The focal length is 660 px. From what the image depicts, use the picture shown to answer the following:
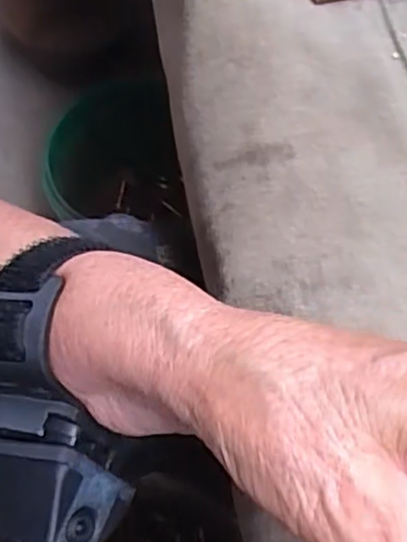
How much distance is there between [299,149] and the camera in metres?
0.251

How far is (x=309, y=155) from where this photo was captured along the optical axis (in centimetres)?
24.9

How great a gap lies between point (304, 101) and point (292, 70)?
0.048ft

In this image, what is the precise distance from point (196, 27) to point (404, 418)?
0.673ft

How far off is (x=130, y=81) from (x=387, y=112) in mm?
550

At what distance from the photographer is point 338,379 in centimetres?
14.7

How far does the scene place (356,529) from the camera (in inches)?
5.25

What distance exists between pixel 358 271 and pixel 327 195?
32 mm

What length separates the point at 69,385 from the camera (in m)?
0.205

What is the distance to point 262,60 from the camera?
267mm

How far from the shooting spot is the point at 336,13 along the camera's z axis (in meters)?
0.277

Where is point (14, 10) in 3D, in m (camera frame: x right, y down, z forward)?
(-0.249, -0.348, 0.920)

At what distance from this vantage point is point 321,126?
25.3cm

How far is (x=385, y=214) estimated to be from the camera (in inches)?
9.32

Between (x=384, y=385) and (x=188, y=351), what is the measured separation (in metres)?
0.050

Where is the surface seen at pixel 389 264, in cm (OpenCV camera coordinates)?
(6.6, -0.2, 22.8)

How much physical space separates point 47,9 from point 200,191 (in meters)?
0.751

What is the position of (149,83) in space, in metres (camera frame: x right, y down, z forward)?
(-0.059, -0.212, 0.760)
